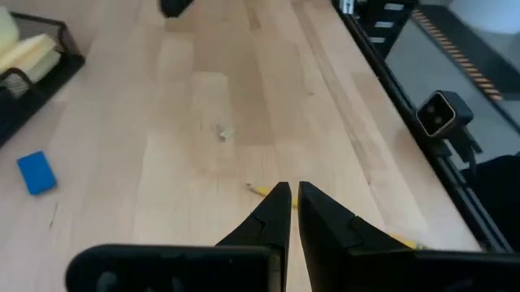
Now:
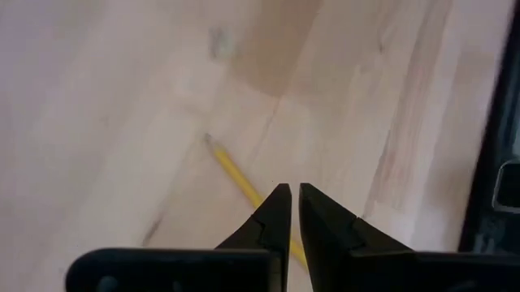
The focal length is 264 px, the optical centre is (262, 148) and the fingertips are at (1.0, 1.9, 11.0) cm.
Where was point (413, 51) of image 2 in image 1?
[327, 87]
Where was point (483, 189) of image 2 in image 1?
[418, 133]
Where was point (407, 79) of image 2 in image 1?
[336, 103]
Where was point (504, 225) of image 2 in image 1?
[449, 141]
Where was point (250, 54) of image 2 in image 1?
[243, 128]
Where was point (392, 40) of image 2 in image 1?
[313, 87]
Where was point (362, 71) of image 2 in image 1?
[309, 109]
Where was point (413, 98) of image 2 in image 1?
[346, 110]
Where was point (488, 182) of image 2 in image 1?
[418, 129]
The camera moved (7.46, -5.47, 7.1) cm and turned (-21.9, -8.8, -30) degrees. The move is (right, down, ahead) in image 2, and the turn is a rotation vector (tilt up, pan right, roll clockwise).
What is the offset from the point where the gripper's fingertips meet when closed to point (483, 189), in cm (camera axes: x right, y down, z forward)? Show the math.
Match in image 1: (418, 133)
Lens distortion: small
Without the rotation = (418, 133) rotated by (21.9, 8.8, 30) degrees = (496, 131)
Disparity in y = 131 - 189 = -58 px
Pixels from centre = 131 - 148 = -17 px
Depth = (focal length × move down - pixels from centre × move ahead) / disparity = (264 × (-5.47) - (-17) × 7.1) / (-58) = (-1444.08 - (-120.7)) / (-58) = -1323.38 / (-58) = 22.8 cm
Right of the camera ≈ 19.4 cm
Down from the camera ≈ 3.6 cm
From the fingertips = (right, down, depth) - fingertips = (19.4, 3.6, 22.8) - (1.0, 1.9, 11.0) = (18.4, 1.7, 11.8) cm
Between the fingers? no
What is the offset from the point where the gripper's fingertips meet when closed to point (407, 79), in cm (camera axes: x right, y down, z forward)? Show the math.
Match in image 1: (336, 103)
Lens distortion: small
Without the rotation = (336, 103) rotated by (21.9, 8.8, 30) degrees = (437, 51)
Disparity in x = 437 - 407 = 30 px
Pixels from centre = 437 - 262 = 175 px
Depth = (focal length × move right - pixels from centre × move ahead) / disparity = (264 × 7.46 - 175 × 7.1) / 30 = (1969.44 - 1242.5) / 30 = 726.94 / 30 = 24.2 cm
Right of the camera ≈ 13.4 cm
Down from the camera ≈ -6.4 cm
From the fingertips = (right, down, depth) - fingertips = (13.4, -6.4, 24.2) - (1.0, 1.9, 11.0) = (12.4, -8.3, 13.2) cm
Between the fingers? no
